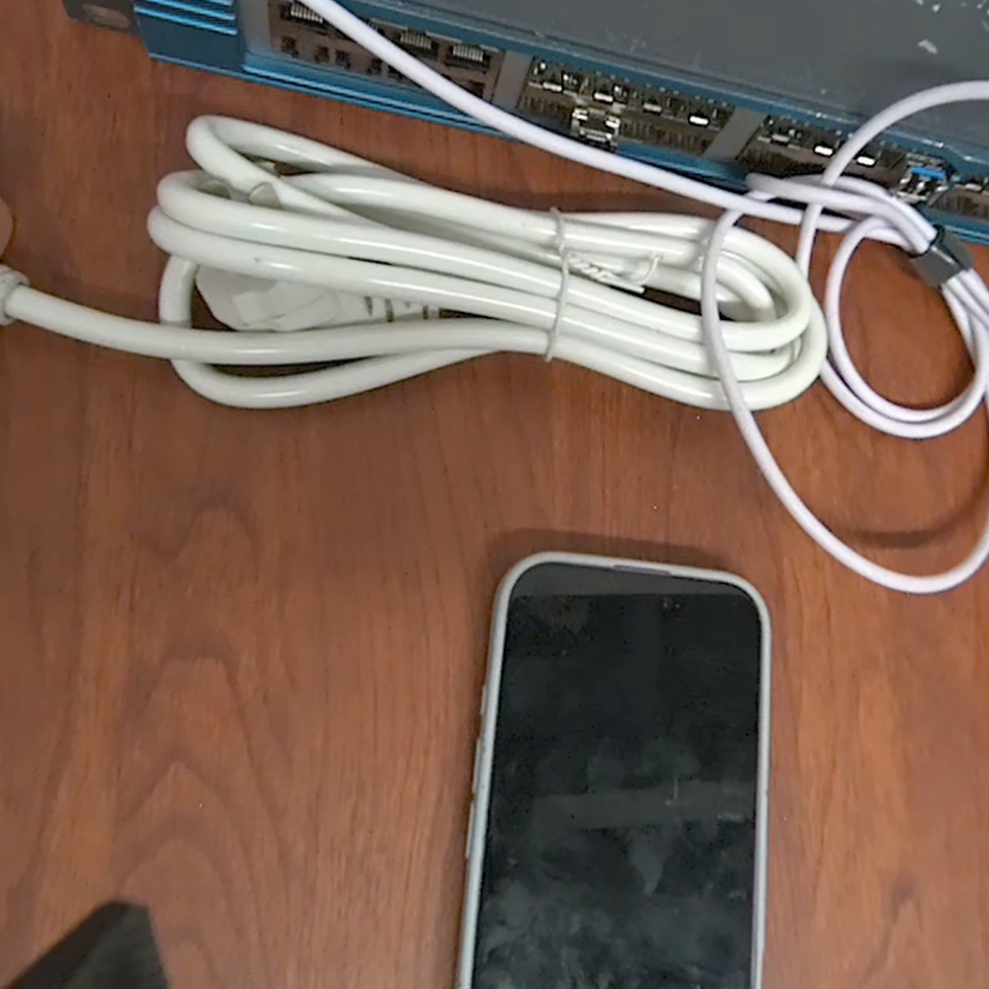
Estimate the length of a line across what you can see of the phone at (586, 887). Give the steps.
Real span ≈ 7.2 cm
Edge pixels: (469, 879), (762, 899)
Span in pixels = sqrt((762 - 469)^2 + (899 - 879)^2) = 294 px
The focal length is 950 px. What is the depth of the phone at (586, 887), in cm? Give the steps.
Depth = focal length * real span / span in pixels = 950 * 7.2 / 294 = 23.3 cm
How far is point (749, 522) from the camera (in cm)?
26.9
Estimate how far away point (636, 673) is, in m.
0.238
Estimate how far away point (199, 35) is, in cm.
24.5
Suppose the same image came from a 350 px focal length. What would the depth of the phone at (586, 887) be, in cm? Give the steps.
Depth = focal length * real span / span in pixels = 350 * 7.2 / 294 = 8.6 cm
